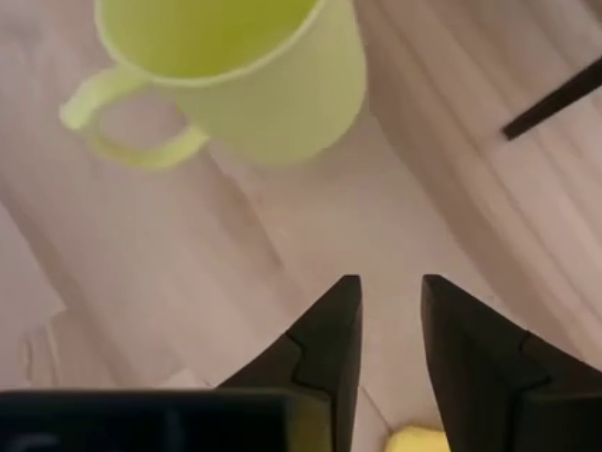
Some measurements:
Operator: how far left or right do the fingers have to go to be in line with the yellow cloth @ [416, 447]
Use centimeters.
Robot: Right by 3.2 cm.
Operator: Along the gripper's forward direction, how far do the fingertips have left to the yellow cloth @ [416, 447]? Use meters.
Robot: 0.138 m.
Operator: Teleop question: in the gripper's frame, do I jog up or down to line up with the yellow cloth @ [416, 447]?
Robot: Down.
